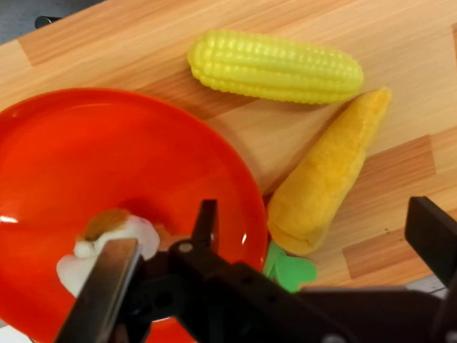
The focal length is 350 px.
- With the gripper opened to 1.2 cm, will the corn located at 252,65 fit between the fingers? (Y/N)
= N
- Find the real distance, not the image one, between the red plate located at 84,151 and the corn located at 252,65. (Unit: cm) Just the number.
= 11.4
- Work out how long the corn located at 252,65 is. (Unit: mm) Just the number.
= 90
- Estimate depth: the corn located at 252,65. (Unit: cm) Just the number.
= 16.8
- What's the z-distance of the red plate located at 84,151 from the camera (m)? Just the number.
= 0.208
